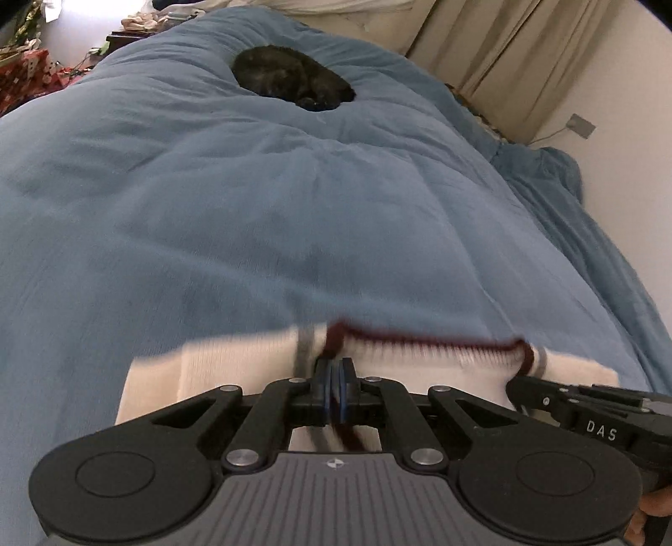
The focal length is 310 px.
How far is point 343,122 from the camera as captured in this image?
44.4 cm

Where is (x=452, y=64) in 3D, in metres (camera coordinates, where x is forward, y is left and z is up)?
(1.016, -0.503, 0.988)

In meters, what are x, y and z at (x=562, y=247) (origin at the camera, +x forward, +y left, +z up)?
(0.717, -0.646, 0.129)

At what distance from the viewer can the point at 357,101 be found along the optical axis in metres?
0.608

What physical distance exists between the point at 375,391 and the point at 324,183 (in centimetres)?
22.8

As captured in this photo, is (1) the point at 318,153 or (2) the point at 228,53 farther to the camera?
(2) the point at 228,53

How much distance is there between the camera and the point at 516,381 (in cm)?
17.6

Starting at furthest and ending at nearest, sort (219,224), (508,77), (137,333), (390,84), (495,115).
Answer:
(495,115) > (508,77) > (390,84) > (219,224) > (137,333)

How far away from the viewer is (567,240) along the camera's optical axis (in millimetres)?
723

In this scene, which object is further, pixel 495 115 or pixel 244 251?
pixel 495 115

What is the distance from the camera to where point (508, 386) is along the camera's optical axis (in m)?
0.178

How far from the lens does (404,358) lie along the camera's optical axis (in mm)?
165

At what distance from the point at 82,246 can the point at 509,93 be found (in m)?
1.605

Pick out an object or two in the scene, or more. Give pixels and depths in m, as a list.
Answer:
- black cat [292,78]: 0.529 m
- cream knit vest [235,361]: 0.131 m
- blue duvet [261,219]: 0.218 m

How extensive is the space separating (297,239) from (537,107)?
158.0 cm

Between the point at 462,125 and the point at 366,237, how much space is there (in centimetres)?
96.5

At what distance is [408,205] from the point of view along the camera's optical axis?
0.302 m

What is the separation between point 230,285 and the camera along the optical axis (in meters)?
0.170
